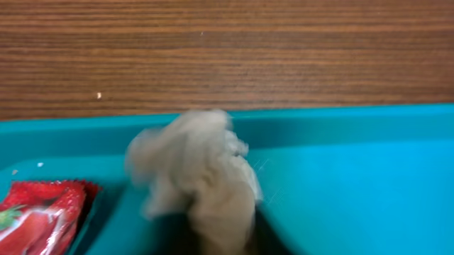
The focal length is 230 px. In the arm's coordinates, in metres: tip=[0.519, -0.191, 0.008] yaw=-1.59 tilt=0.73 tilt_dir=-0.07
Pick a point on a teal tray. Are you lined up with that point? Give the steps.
Teal tray: pixel (355, 176)
Spot straight below the gripper: (225, 209)
Offset right in the image ≈ 0.063 m
Offset up in the image ≈ 0.014 m
Image right, in the arm's axes = (cos(yaw), sin(yaw)) = (cos(-1.59), sin(-1.59)) = (-0.019, -1.000)
Image up, in the arm's axes = (-sin(yaw), cos(yaw)) = (1.000, -0.019)
Move = offset right · image right + offset up · image up = 0.063 · (-0.019, -1.000) + 0.014 · (1.000, -0.019) = (0.013, -0.063) m
Goal = tip + move = (0.519, -0.191) + (0.013, -0.063) = (0.532, -0.254) m
Length of the move = √(0.013² + (-0.063)²) = 0.064 m
Lined up (within 0.02 m)? 0.064 ≥ 0.02, so no
